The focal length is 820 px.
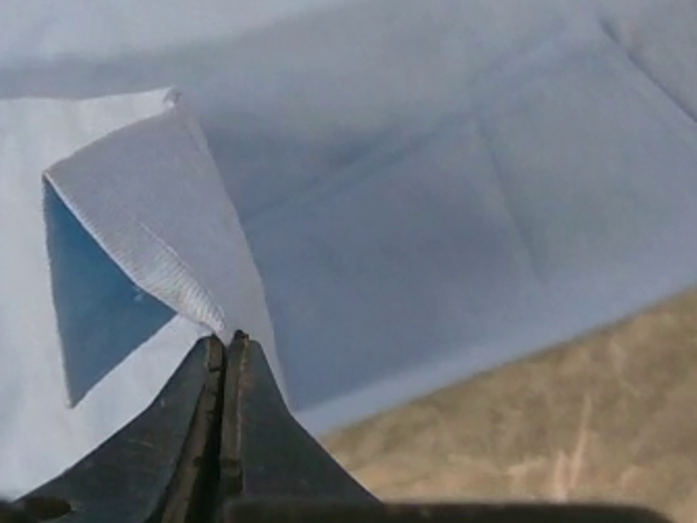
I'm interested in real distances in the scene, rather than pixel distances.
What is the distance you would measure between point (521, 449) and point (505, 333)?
0.137 feet

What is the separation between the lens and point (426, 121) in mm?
306

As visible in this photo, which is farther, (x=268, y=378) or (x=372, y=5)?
(x=372, y=5)

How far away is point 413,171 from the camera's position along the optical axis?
12.07 inches

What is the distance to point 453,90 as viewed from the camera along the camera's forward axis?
0.304m

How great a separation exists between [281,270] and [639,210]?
129 mm

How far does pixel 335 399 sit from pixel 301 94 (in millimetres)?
117

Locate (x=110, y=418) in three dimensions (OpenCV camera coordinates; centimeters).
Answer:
(-9.6, 6.3, 32.2)

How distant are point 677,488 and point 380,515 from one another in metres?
0.287

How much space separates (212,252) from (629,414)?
0.189 metres

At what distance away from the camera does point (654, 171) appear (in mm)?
292

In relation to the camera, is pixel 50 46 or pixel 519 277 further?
pixel 50 46

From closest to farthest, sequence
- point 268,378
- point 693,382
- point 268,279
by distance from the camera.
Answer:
point 268,378 → point 693,382 → point 268,279

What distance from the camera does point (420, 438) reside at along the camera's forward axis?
0.305 meters

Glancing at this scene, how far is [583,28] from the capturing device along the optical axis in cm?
29.7

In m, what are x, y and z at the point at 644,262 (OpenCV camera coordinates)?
(0.100, 0.000, 0.290)

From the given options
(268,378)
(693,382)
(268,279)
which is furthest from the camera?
(268,279)

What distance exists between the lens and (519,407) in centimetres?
30.0

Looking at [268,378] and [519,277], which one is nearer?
[268,378]

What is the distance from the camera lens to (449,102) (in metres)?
0.304

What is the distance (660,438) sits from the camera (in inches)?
11.47

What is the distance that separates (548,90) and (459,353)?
99 mm

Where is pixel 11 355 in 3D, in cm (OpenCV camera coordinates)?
(-14.4, 4.0, 33.5)
